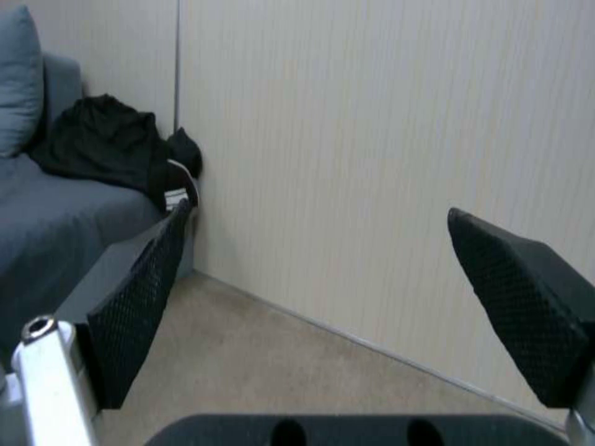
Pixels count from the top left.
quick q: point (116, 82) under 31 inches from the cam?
no
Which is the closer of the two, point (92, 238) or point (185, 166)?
point (92, 238)
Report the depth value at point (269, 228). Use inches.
39.6 inches
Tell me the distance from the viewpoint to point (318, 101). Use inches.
34.8 inches
